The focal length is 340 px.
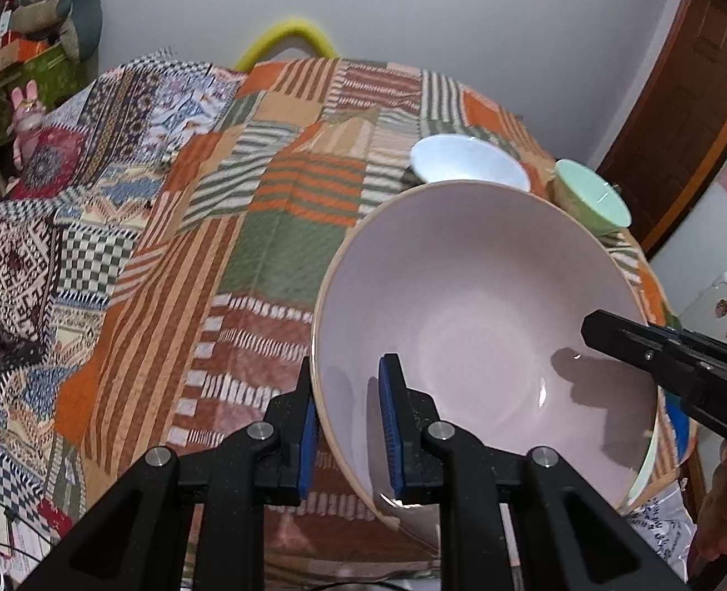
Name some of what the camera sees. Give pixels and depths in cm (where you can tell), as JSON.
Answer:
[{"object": "large pink bowl", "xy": [481, 331], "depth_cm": 16.3}, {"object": "patchwork-covered table", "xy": [264, 231], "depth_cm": 31.0}, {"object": "small mint-green bowl", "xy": [592, 197], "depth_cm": 44.5}, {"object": "wooden door", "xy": [687, 130]}]

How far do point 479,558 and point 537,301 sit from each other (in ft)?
0.48

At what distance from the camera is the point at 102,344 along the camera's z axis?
295 mm

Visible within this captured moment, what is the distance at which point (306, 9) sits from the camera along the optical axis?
1027 mm

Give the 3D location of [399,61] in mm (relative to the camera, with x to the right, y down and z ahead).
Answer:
(174, -1076, 1305)

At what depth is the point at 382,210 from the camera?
0.13 meters

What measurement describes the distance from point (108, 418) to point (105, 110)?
71.5 centimetres

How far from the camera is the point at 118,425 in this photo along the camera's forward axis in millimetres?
212

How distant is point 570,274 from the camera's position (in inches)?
6.12

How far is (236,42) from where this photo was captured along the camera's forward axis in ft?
3.54

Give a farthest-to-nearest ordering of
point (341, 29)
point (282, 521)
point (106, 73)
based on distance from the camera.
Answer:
point (341, 29) → point (106, 73) → point (282, 521)

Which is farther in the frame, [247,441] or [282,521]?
[282,521]

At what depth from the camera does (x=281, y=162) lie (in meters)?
0.38

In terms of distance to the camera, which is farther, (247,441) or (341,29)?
(341,29)

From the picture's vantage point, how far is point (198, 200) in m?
0.39

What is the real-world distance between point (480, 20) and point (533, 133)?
0.83 meters

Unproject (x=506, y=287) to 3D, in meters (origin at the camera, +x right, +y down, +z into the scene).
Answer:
(0.074, -0.004, 0.166)

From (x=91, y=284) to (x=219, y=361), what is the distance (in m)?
0.32
